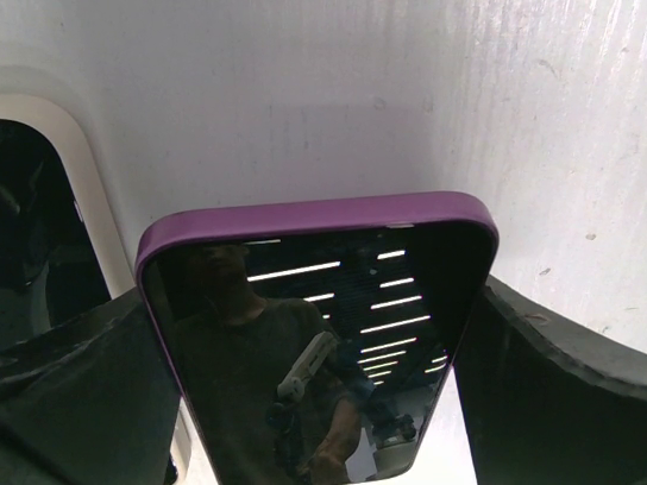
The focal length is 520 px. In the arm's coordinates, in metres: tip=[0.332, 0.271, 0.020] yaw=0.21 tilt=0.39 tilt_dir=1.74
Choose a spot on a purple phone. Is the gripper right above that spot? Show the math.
Purple phone: at (308, 295)
Going straight down, the gripper lands at: (324, 265)
Gap right in the picture ≈ -0.004 m
Gap up in the picture ≈ 0.014 m (as if seen from straight overhead; perspective puts the point's pixel below the landing spot)
Picture right, in the arm's axes = (cos(yaw), sin(yaw)) = (cos(0.21), sin(0.21)) = (0.978, 0.208)
Picture up, in the arm's axes = (-sin(yaw), cos(yaw)) = (-0.208, 0.978)
Move = gap right × picture right + gap up × picture up = -0.004 × (0.978, 0.208) + 0.014 × (-0.208, 0.978) = (-0.007, 0.013) m
Target = tip + move = (0.332, 0.271) + (-0.007, 0.013) = (0.325, 0.284) m
Distance to move = √((-0.007)² + 0.013²) = 0.015 m
Lined up (within 0.02 m)? 0.015 < 0.02, so yes
